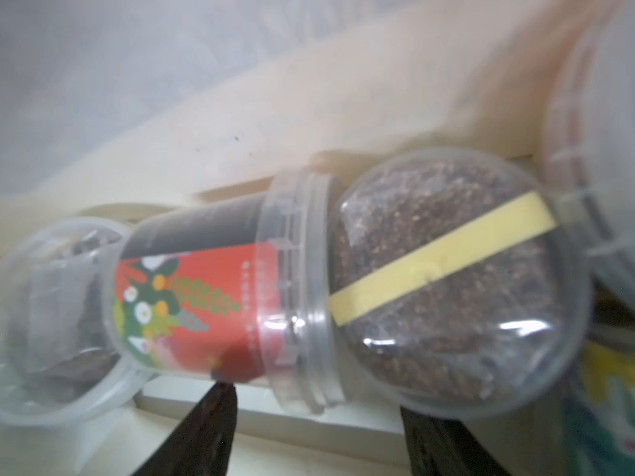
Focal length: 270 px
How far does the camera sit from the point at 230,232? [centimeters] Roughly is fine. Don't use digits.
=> Eight centimetres
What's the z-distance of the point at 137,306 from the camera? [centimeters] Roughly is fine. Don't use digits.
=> Eight centimetres
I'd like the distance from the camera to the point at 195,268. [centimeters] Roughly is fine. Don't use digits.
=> Eight centimetres
